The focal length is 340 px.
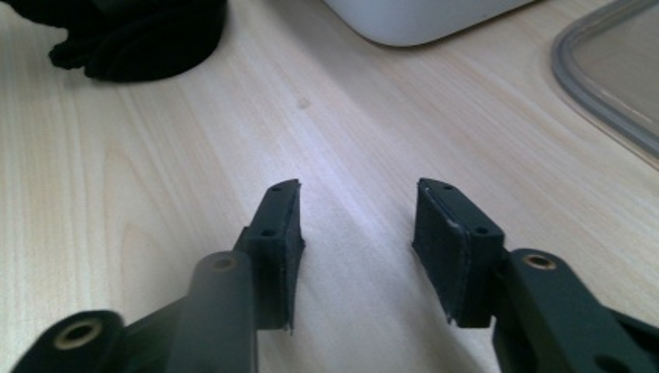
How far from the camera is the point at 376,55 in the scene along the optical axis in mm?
161

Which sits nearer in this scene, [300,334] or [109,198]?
[300,334]

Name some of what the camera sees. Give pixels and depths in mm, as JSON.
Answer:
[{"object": "white box", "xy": [420, 16], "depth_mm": 145}, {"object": "brown tray", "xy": [599, 86], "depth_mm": 139}, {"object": "black cloth", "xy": [140, 39], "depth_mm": 154}]

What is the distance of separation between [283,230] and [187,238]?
0.06 metres

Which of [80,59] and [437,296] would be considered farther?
[80,59]

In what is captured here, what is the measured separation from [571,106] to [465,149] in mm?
51

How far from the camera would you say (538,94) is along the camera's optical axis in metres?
0.14

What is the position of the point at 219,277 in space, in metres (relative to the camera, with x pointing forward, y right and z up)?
(0.063, -0.020, -0.017)

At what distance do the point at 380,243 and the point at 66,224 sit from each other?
0.11m

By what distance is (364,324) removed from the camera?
99mm

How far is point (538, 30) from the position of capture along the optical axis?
0.16 meters

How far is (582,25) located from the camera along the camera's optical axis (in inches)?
6.25

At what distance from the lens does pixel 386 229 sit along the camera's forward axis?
0.374ft

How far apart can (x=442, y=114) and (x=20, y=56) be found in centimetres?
21.9

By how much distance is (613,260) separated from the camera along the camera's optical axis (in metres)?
0.10

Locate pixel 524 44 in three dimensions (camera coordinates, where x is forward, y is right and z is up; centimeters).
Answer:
(15.8, 9.2, 6.7)

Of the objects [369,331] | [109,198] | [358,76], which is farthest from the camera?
[358,76]

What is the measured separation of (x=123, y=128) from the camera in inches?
5.79
